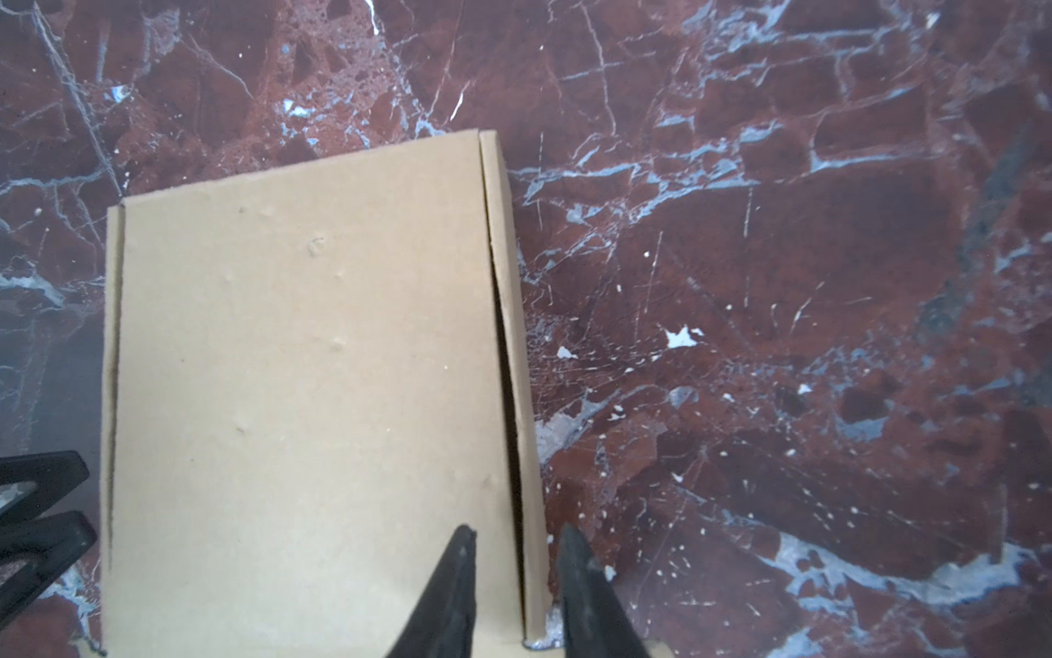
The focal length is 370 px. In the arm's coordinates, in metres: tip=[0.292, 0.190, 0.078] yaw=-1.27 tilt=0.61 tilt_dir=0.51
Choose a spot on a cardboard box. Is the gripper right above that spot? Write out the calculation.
Cardboard box: at (319, 409)
Where the gripper would land: (524, 516)
Error right in the image ≈ -0.070 m
Error up in the image ≈ 0.029 m
Image right, in the arm's axes = (cos(yaw), sin(yaw)) = (cos(-1.27), sin(-1.27)) = (0.296, -0.955)
Image up, in the arm's axes = (-sin(yaw), cos(yaw)) = (0.955, 0.296)
Move = error right × image right + error up × image up = -0.070 × (0.296, -0.955) + 0.029 × (0.955, 0.296) = (0.007, 0.075) m
Goal = tip + move = (0.292, 0.190) + (0.007, 0.075) = (0.299, 0.265) m
Length of the move = √(0.007² + 0.075²) = 0.075 m
Lined up (within 0.02 m)? 0.075 ≥ 0.02, so no
